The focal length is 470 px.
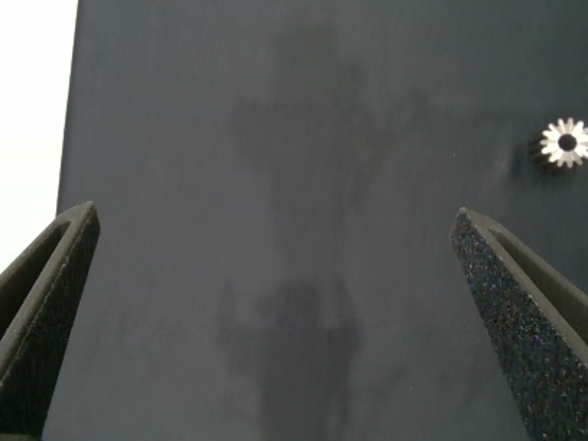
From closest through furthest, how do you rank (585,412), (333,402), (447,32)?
(585,412), (333,402), (447,32)

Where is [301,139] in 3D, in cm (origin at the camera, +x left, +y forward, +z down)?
(-0.5, 45.6, -7.7)

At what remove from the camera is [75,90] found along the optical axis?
1.526 feet

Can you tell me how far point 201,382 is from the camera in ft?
1.433

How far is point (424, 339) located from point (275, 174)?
20.4cm

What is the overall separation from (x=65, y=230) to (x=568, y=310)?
0.351ft

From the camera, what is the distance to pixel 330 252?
1.465ft

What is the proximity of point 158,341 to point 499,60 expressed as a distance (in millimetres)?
416

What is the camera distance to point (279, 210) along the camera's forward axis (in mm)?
451

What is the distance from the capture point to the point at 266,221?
450 mm

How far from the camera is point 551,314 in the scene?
92mm

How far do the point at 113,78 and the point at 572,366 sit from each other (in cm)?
47.7

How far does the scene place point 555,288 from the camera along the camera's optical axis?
0.102 metres

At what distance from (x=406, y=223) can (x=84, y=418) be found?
36.4 centimetres

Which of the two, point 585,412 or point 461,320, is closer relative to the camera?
point 585,412

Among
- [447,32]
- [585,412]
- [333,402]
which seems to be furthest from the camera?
[447,32]

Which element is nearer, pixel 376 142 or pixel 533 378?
pixel 533 378

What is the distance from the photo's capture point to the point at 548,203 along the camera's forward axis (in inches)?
17.61

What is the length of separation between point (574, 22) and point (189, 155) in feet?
1.228

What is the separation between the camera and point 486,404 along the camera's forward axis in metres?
0.432

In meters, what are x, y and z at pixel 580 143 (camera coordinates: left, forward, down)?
(-0.238, 0.426, -0.064)

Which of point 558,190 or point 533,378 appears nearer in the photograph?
point 533,378

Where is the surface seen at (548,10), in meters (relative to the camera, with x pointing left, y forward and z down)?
(-0.231, 0.465, -0.192)
